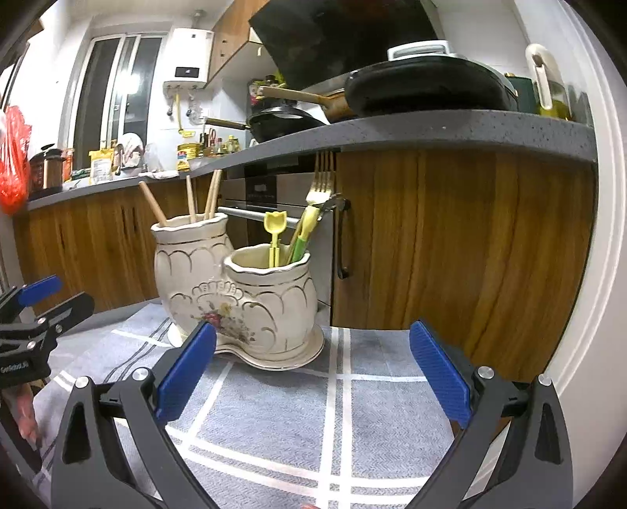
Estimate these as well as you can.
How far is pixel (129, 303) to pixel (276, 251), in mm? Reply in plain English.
The estimated distance from pixel (276, 251) to pixel (129, 303) is 1349 millimeters.

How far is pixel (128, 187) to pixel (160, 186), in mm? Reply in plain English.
The estimated distance from pixel (160, 186) to pixel (128, 187) is 187 millimeters.

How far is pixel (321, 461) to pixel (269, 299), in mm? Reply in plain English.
The estimated distance from pixel (269, 299) to pixel (321, 461) is 143 millimeters.

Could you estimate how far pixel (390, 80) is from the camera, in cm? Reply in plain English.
Pixel (390, 80) is at a depth of 25.5 centimeters.

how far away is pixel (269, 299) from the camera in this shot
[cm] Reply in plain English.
From where the picture was taken, pixel (269, 299) is about 19.8 centimeters away.

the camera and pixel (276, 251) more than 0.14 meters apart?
Yes

